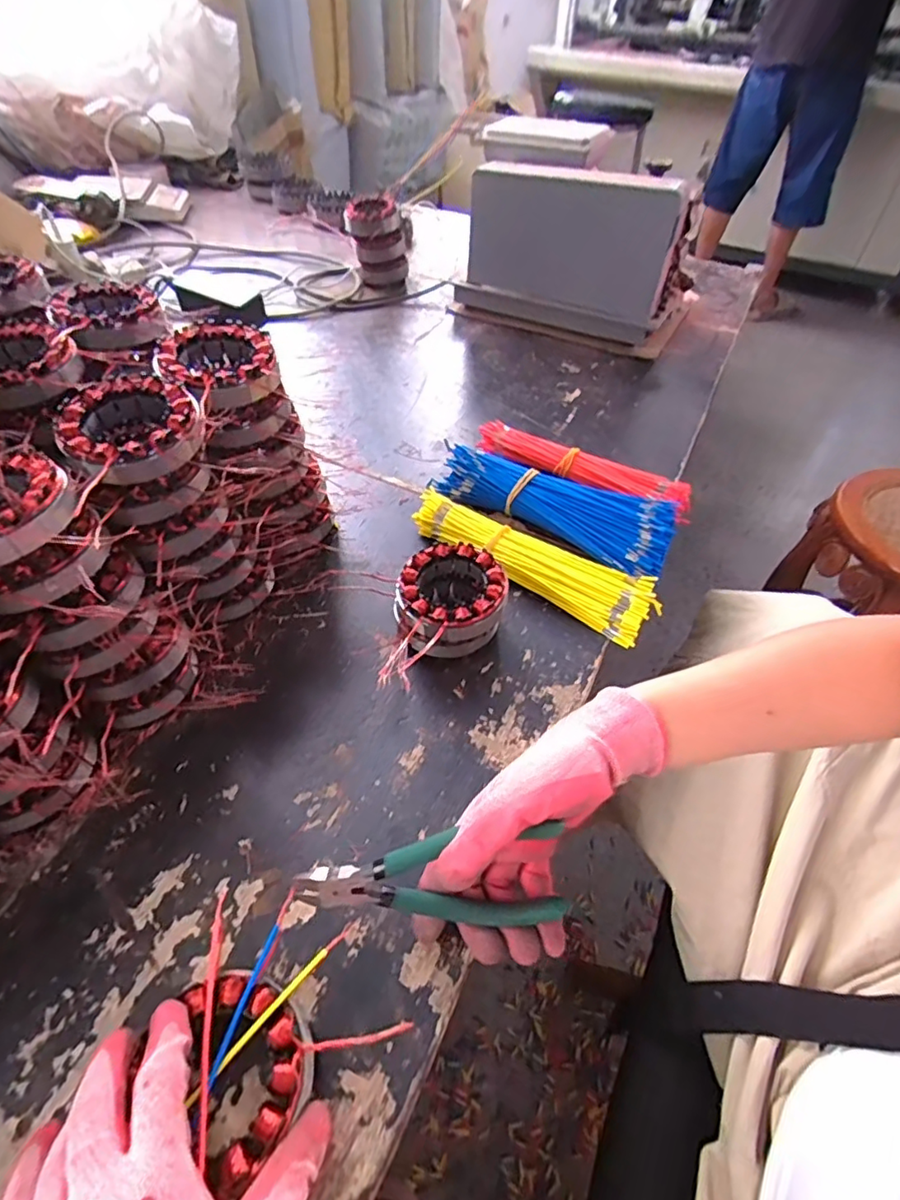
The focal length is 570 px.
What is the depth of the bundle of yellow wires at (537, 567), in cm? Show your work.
Opposite edges: (422, 496), (660, 614)
Actual size ≈ 25.4 cm
Apparent size = √((660 - 422)² + (614 - 496)²) = 266 px
Distance from the camera = focal length · actual size / apparent size = 570 · 25.4 / 266 = 54.4 cm
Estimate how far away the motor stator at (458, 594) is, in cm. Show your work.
Opposite edges: (446, 543), (446, 659)
Actual size ≈ 9.7 cm
Apparent size = 659 - 543 = 116 px
Distance from the camera = focal length · actual size / apparent size = 570 · 9.7 / 116 = 47.7 cm
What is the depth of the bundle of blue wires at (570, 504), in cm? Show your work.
Opposite edges: (434, 480), (670, 545)
Actual size ≈ 25.0 cm
Apparent size = √((670 - 434)² + (545 - 480)²) = 245 px
Distance from the camera = focal length · actual size / apparent size = 570 · 25.0 / 245 = 58.2 cm
